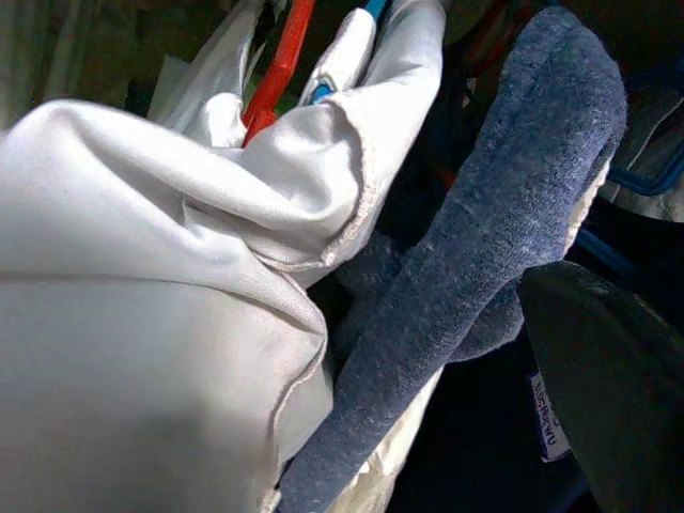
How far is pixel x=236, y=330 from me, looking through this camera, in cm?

roughly 9.0 cm

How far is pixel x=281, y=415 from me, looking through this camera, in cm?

roughly 10.0 cm

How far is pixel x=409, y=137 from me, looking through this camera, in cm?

roughly 10.4 cm

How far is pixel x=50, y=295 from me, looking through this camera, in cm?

roughly 7.5 cm

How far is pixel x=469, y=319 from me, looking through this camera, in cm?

roughly 11.6 cm

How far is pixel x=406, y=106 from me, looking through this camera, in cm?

roughly 10.4 cm

